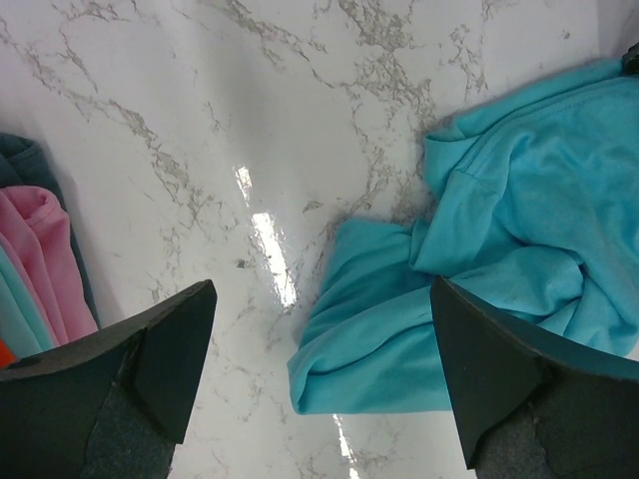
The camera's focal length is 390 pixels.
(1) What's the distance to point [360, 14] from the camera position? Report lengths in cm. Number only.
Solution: 23.6
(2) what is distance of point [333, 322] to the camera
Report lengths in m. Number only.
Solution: 0.268
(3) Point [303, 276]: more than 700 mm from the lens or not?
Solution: No
